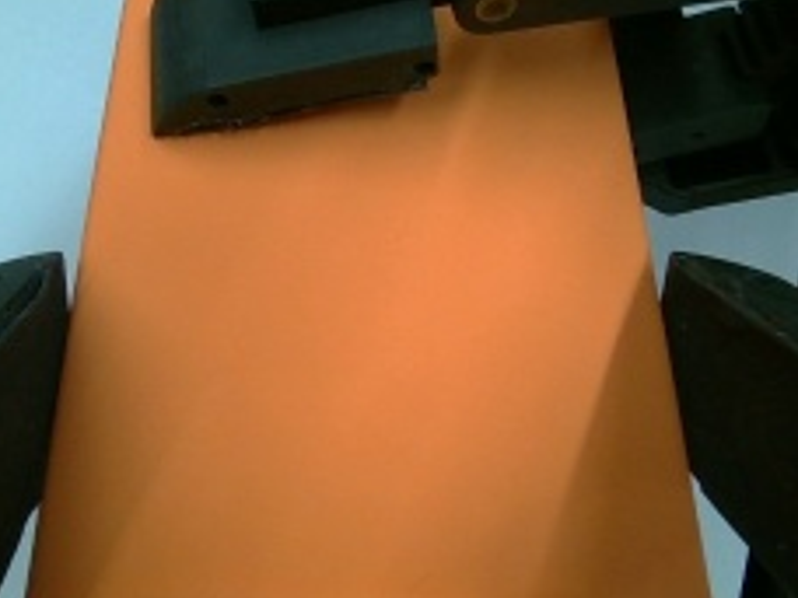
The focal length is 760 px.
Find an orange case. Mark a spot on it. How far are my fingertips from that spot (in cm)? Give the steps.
Where the fingertips would meet: pixel (382, 311), depth ≈ 11.2 cm
Orange case: pixel (369, 515), depth ≈ 8.0 cm
Forward = object depth - fingertip depth = 8.0 - 11.2 = -3.2 cm
Right of the fingertips ≈ -0.4 cm
Down from the fingertips ≈ 2.1 cm
Distance = √(forward² + right² + down²) = √((-3.2)² + (-0.4)² + 2.1²) = 3.8 cm
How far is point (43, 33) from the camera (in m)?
0.274
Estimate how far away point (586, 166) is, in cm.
9.7
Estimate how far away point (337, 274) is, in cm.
9.0
